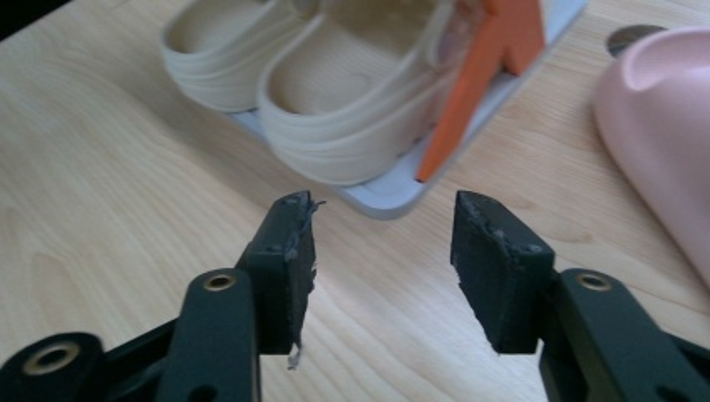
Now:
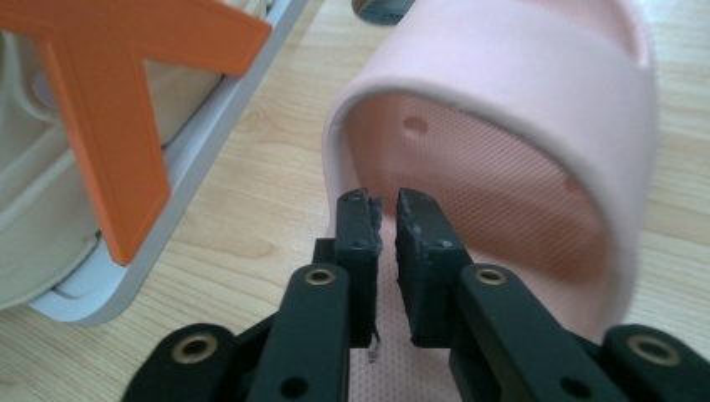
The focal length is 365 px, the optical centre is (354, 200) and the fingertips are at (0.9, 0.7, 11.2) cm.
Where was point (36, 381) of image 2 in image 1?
[332, 244]
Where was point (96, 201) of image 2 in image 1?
[441, 127]
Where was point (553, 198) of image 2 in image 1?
out of view
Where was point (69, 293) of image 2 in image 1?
[373, 190]
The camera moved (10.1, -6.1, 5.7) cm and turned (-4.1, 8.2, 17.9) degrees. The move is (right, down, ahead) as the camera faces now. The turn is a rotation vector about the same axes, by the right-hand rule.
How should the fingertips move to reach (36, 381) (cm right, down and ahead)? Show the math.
Same point in image 1: (332, 244)
Lens distortion: small
With the camera's turn undone = (332, 244) rotated by (4.1, -8.2, -17.9) degrees = (291, 231)
Shift in x = 291 - 36 = 255 px
Pixels from centre = 291 - 354 = -63 px
Depth = (focal length * move right - pixels from centre * move ahead) / shift = (365 * 10.1 - (-63) * 5.7) / 255 = (3686.5 - (-359.1)) / 255 = 4045.6 / 255 = 15.9 cm
Right of the camera = (x - centre x) * depth / focal length = (36 - 354) * 15.9 / 365 = -13.9 cm
Down from the camera = (y - centre y) * depth / focal length = (381 - 200) * 15.9 / 365 = 7.9 cm
From the fingertips = (right, down, depth) - fingertips = (-13.9, 7.9, 15.9) - (0.9, 0.7, 11.2) = (-14.8, 7.2, 4.7) cm
Would closing now pinch that exact spot? no
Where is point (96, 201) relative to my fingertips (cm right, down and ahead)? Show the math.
Same point in image 1: (441, 127)
Lens distortion: small
With the camera's turn undone = (441, 127) rotated by (4.1, -8.2, -17.9) degrees = (359, 86)
Shift in x = 359 - 96 = 263 px
Pixels from centre = 359 - 354 = 5 px
Depth = (focal length * move right - pixels from centre * move ahead) / shift = (365 * 10.1 - 5 * 5.7) / 263 = (3686.5 - 28.5) / 263 = 3658 / 263 = 13.9 cm
Right of the camera = (x - centre x) * depth / focal length = (96 - 354) * 13.9 / 365 = -9.8 cm
Down from the camera = (y - centre y) * depth / focal length = (201 - 200) * 13.9 / 365 = 0.0 cm
From the fingertips = (right, down, depth) - fingertips = (-9.8, 0.0, 13.9) - (0.9, 0.7, 11.2) = (-10.7, -0.7, 2.7) cm
Would closing now pinch that exact spot? no
